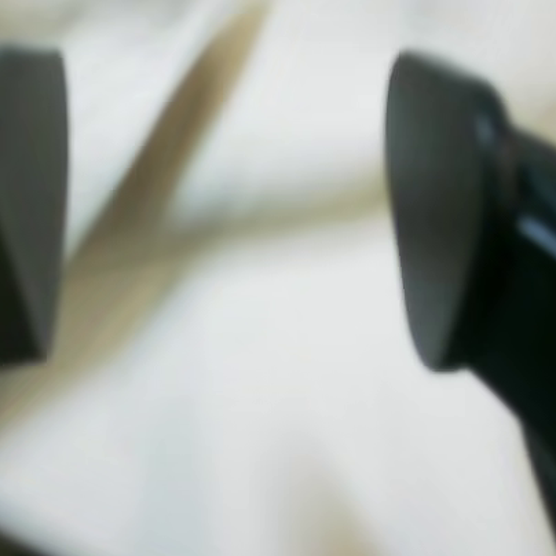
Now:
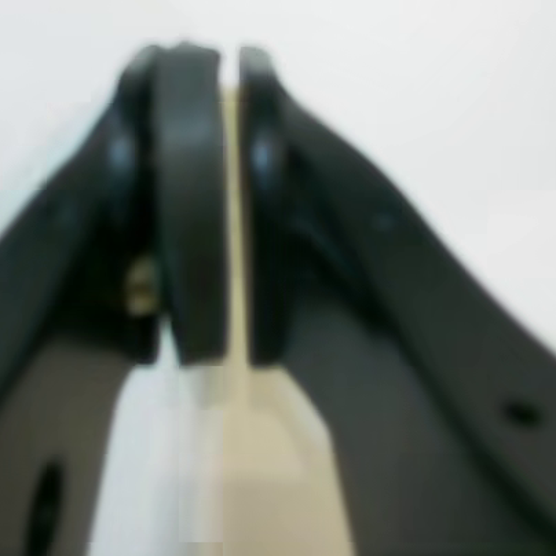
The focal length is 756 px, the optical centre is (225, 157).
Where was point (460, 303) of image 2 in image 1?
on the gripper
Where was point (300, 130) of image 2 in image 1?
on the gripper
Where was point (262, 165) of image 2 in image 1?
on the gripper
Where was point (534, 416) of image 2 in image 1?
on the gripper
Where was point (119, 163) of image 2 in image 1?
on the gripper
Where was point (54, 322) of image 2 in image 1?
on the gripper
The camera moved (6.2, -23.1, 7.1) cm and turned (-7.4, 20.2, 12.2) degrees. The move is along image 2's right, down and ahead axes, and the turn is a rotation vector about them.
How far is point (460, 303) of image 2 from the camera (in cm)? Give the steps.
In image 1: it moves with the camera, so can't triangulate
Depth: about 7.1 cm
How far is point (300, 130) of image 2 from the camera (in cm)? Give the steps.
In image 1: it moves with the camera, so can't triangulate
Depth: about 9.8 cm
